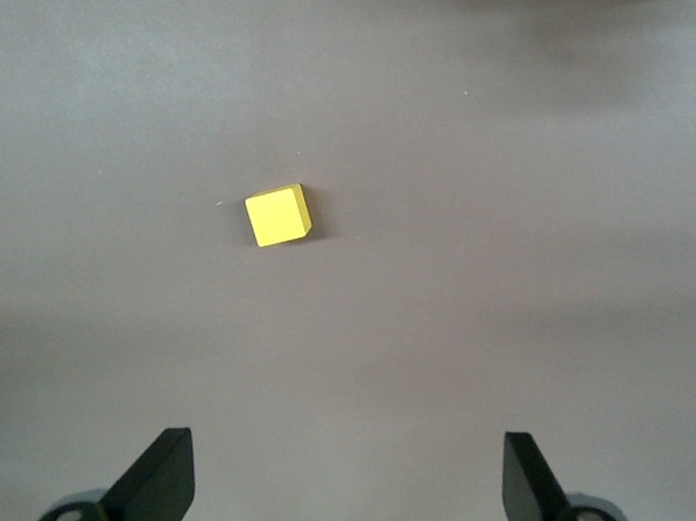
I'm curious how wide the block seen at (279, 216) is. Close to 6.0 cm.
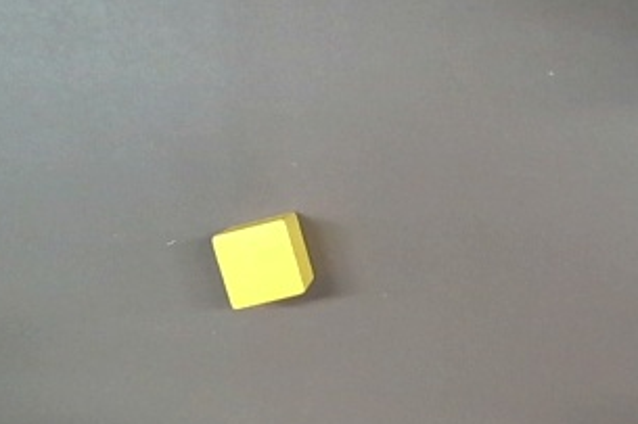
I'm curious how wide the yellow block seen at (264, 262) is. Close to 5.8 cm.
